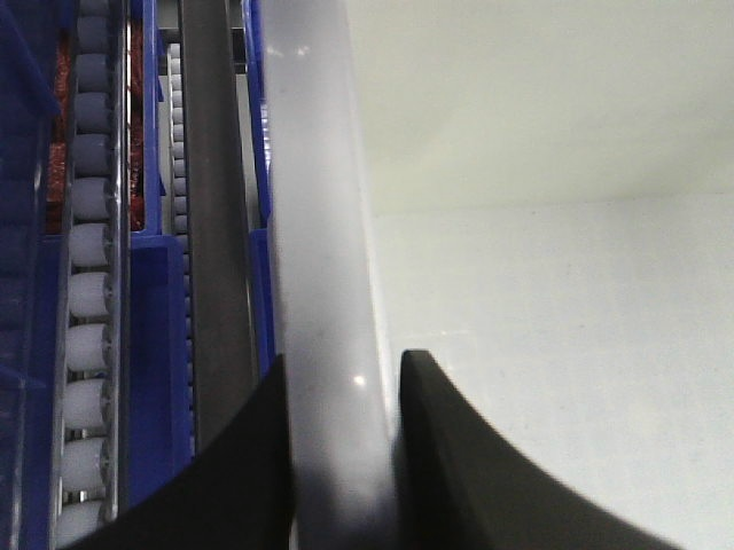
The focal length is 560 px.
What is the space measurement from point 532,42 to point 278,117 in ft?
0.407

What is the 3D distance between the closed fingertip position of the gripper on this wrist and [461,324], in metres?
0.204

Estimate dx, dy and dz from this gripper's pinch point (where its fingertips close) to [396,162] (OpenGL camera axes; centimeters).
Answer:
(2.0, 7.2, -15.2)

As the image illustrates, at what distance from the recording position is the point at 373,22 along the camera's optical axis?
0.603ft

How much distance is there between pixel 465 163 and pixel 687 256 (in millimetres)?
170

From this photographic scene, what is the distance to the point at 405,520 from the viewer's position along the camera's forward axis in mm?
85

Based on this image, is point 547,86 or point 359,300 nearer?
point 359,300

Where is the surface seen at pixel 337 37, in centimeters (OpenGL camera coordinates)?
(-0.3, 4.2, -11.3)

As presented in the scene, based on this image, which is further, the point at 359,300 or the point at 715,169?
the point at 715,169

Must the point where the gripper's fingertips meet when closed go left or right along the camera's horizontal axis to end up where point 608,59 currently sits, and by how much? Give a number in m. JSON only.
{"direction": "right", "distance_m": 0.093}

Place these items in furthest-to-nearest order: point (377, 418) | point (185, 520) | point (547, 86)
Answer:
point (547, 86), point (377, 418), point (185, 520)

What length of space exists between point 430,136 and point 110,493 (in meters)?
0.272

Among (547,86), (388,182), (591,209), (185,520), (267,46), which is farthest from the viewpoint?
(591,209)

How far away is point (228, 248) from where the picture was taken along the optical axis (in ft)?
1.118

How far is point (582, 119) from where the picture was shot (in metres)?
0.254

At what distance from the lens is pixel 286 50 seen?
4.43 inches

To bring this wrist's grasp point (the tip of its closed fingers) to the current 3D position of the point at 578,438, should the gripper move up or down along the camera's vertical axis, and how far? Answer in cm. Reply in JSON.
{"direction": "down", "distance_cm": 6.9}

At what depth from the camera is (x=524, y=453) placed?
11.65 inches

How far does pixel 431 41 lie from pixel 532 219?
7.00 inches

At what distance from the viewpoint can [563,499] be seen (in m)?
0.069

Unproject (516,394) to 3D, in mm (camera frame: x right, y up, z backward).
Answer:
(88, -78, -306)

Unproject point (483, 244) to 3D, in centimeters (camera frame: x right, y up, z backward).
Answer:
(7.6, 0.3, -33.1)

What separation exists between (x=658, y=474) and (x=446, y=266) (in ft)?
0.507

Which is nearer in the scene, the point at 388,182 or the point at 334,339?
the point at 334,339

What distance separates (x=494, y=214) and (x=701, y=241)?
0.431 ft

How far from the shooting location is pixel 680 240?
0.351 meters

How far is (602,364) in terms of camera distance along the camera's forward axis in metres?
0.317
